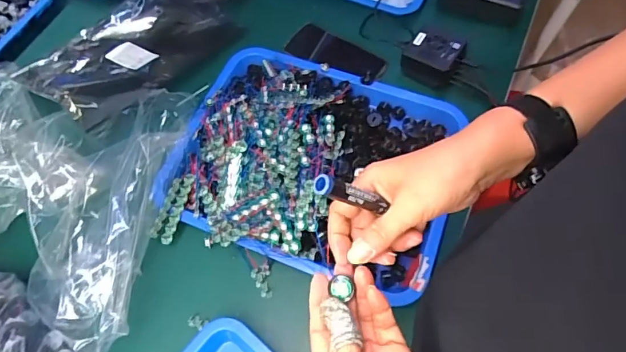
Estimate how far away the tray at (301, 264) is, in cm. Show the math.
Edges: (185, 128), (446, 224)
Physical size ≈ 37.4 cm
Size in pixels = √((446 - 185)² + (224 - 128)²) = 278 px
Focal length ≈ 440 px
Distance = focal length · physical size / size in pixels = 440 · 37.4 / 278 = 59.2 cm
